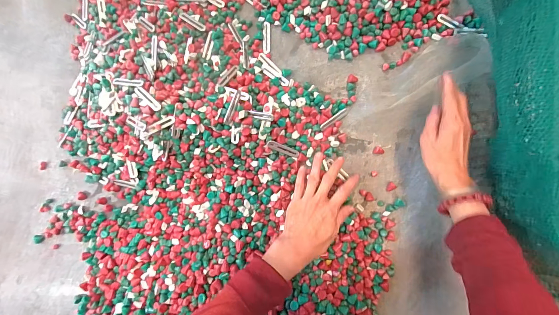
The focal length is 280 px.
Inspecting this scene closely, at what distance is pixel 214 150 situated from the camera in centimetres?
47.0

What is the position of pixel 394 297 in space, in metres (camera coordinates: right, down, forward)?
(0.184, 0.225, 0.449)

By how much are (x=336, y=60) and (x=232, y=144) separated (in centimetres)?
23.4

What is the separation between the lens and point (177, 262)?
463 millimetres

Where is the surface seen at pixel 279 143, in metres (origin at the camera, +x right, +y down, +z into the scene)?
(0.000, -0.023, 0.475)

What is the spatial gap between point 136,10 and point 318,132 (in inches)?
16.74

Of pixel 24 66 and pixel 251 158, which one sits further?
pixel 24 66

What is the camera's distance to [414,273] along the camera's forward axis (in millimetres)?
452

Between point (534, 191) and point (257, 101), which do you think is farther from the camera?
point (257, 101)

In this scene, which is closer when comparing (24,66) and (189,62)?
(189,62)

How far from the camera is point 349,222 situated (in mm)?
460

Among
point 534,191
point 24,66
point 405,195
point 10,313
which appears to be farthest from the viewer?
point 24,66

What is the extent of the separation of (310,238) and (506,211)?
0.843ft

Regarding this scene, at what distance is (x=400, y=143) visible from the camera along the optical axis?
0.472 m

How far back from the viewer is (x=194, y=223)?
18.91 inches

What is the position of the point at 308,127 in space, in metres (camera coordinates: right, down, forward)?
(0.049, -0.051, 0.474)

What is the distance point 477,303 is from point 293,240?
0.705ft

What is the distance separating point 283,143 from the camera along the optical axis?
472 millimetres

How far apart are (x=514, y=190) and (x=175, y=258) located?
49.5 centimetres

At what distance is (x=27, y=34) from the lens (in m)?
0.586

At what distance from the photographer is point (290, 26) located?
1.666ft

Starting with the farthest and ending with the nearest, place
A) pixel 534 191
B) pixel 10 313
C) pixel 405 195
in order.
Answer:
pixel 10 313 > pixel 405 195 > pixel 534 191

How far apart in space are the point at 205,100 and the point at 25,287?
477 mm
